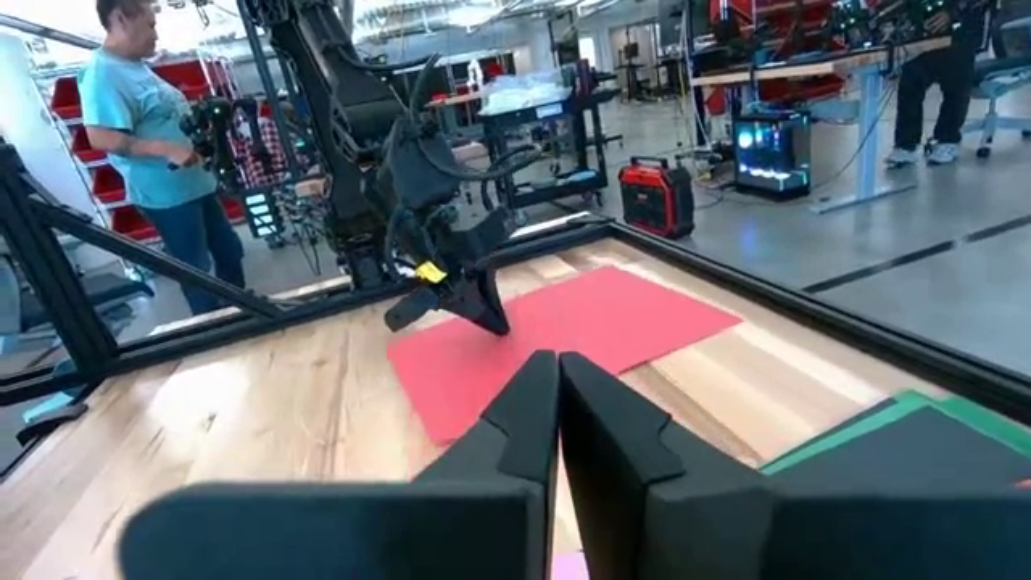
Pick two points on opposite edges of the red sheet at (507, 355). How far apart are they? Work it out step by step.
Actual size ≈ 30.0 cm
Edge pixels: (409, 395), (672, 290)
Apparent size = √((672 - 409)² + (395 - 290)²) = 283 px
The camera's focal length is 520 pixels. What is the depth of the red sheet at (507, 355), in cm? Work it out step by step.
Distance from the camera = focal length · actual size / apparent size = 520 · 30.0 / 283 = 55.1 cm
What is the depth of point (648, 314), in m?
0.533
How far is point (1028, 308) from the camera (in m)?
1.817
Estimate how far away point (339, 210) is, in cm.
65.8
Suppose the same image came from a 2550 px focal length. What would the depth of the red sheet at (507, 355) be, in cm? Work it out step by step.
Distance from the camera = focal length · actual size / apparent size = 2550 · 30.0 / 283 = 270.3 cm
